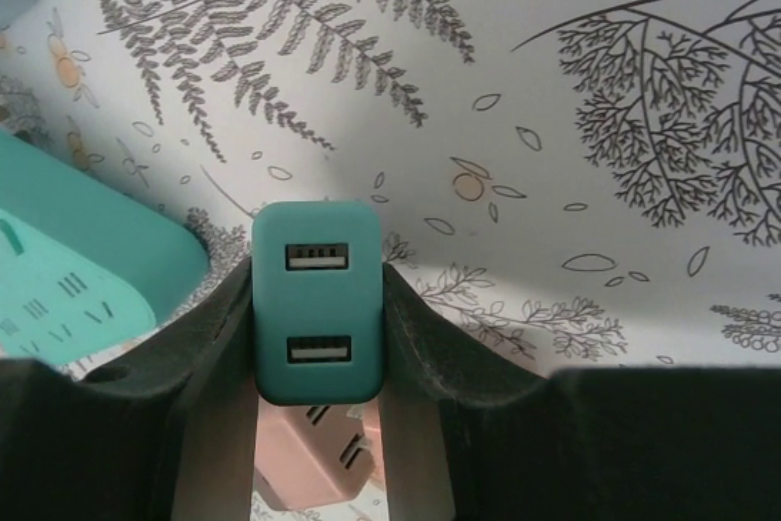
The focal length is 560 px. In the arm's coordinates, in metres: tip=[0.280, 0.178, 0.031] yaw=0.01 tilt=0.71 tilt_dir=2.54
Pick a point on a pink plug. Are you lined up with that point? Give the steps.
Pink plug: at (310, 458)
Spot straight below the gripper: (359, 242)
Offset right in the picture ≈ 0.000 m
Offset up in the picture ≈ -0.068 m
Picture right, in the arm's axes = (cos(yaw), sin(yaw)) = (cos(0.01), sin(0.01)) = (1.000, 0.010)
Picture up, in the arm's axes = (-sin(yaw), cos(yaw)) = (-0.010, 1.000)
Move = offset right × picture right + offset up × picture up = 0.000 × (1.000, 0.010) + (-0.068) × (-0.010, 1.000) = (0.001, -0.068) m
Goal = tip + move = (0.280, 0.178) + (0.001, -0.068) = (0.281, 0.110) m
Length of the move = √(0.001² + (-0.068)²) = 0.068 m
Lined up (within 0.02 m)? 0.068 ≥ 0.02, so no
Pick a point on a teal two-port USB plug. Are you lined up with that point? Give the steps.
Teal two-port USB plug: at (317, 297)
Spot straight below the gripper: (359, 242)
Offset right in the picture ≈ 0.017 m (measured in the arm's xy plane; from this camera angle, the point appears left of the landing spot)
Offset up in the picture ≈ 0.014 m (measured in the arm's xy plane; from this camera angle, the point appears below the landing spot)
Picture right, in the arm's axes = (cos(yaw), sin(yaw)) = (cos(0.01), sin(0.01)) = (1.000, 0.010)
Picture up, in the arm's axes = (-sin(yaw), cos(yaw)) = (-0.010, 1.000)
Move = offset right × picture right + offset up × picture up = 0.017 × (1.000, 0.010) + 0.014 × (-0.010, 1.000) = (0.017, 0.014) m
Goal = tip + move = (0.280, 0.178) + (0.017, 0.014) = (0.297, 0.192) m
Length of the move = √(0.017² + 0.014²) = 0.022 m
Lined up (within 0.02 m)? 0.022 ≥ 0.02, so no
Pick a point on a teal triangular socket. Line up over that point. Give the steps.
Teal triangular socket: at (24, 254)
Spot straight below the gripper: (359, 242)
Offset right in the picture ≈ -0.115 m
Offset up in the picture ≈ -0.026 m
Picture right, in the arm's axes = (cos(yaw), sin(yaw)) = (cos(0.01), sin(0.01)) = (1.000, 0.010)
Picture up, in the arm's axes = (-sin(yaw), cos(yaw)) = (-0.010, 1.000)
Move = offset right × picture right + offset up × picture up = -0.115 × (1.000, 0.010) + (-0.026) × (-0.010, 1.000) = (-0.115, -0.027) m
Goal = tip + move = (0.280, 0.178) + (-0.115, -0.027) = (0.165, 0.151) m
Length of the move = √((-0.115)² + (-0.027)²) = 0.118 m
Lined up to begin with (within 0.02 m)? 0.118 ≥ 0.02, so no
